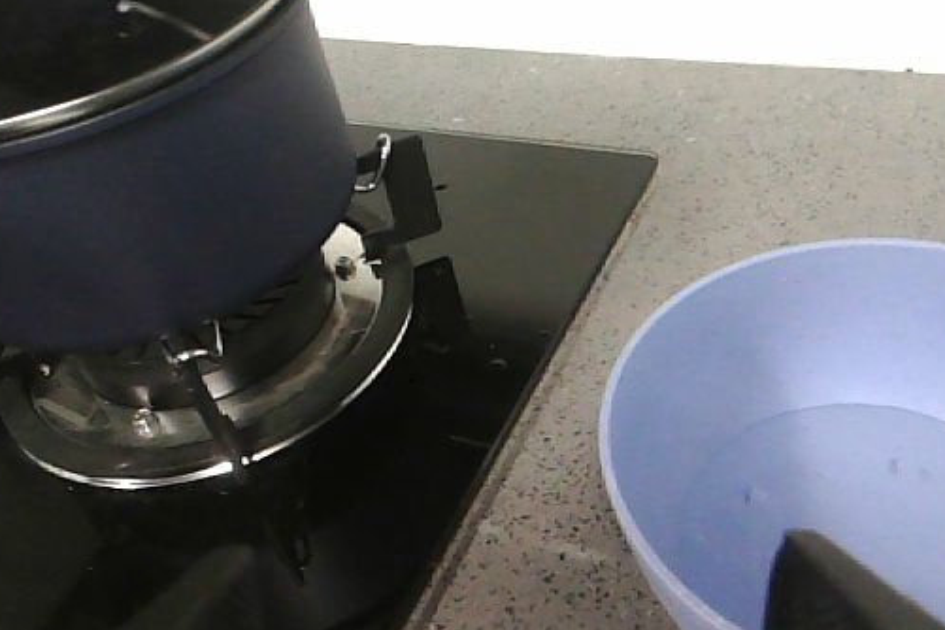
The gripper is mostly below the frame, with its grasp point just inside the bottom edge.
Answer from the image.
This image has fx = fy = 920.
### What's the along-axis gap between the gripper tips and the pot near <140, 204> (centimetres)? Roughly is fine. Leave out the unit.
18

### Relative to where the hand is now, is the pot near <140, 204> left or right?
left

